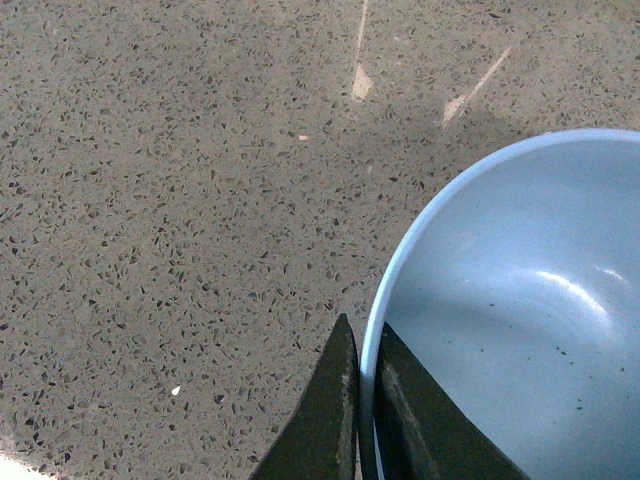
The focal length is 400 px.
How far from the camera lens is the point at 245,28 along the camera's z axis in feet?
0.592

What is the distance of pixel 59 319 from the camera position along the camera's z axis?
0.459 ft

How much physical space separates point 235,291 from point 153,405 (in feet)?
0.153

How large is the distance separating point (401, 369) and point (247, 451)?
0.080 metres

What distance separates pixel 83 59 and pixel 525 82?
0.197m

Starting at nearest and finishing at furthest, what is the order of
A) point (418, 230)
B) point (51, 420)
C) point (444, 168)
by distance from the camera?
point (418, 230), point (51, 420), point (444, 168)

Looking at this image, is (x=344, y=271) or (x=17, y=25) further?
(x=17, y=25)

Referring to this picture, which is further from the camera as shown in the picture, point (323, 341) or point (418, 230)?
point (323, 341)

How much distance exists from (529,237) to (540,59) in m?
0.114

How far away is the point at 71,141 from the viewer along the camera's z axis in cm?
16.0

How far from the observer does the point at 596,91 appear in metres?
0.183

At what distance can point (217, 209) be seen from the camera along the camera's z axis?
15.5 cm

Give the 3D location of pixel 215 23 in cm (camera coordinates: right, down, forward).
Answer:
(-4.8, -10.1, 18.0)

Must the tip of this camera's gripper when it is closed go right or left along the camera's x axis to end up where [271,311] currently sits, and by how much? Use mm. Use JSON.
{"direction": "left", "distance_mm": 26}

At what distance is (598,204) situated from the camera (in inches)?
4.52

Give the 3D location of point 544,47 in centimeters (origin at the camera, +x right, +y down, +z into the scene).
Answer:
(10.8, -9.5, 18.9)

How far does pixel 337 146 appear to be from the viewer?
166 mm

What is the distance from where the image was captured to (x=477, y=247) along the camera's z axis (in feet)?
0.398

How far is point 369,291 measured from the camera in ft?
0.492

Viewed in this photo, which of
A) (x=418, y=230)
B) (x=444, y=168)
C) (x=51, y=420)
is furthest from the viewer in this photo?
(x=444, y=168)

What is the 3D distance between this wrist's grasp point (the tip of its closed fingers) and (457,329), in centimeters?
4.4

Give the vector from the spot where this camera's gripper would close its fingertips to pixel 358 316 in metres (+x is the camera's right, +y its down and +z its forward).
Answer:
(0.005, 0.005, 0.045)

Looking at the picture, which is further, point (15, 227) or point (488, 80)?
point (488, 80)

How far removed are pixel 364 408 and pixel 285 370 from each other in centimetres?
6.5

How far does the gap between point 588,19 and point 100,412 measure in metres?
0.273

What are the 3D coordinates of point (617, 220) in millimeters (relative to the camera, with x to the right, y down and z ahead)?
(88, -8, 117)

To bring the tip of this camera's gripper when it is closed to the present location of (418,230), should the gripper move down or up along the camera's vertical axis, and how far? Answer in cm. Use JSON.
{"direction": "up", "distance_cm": 2.5}
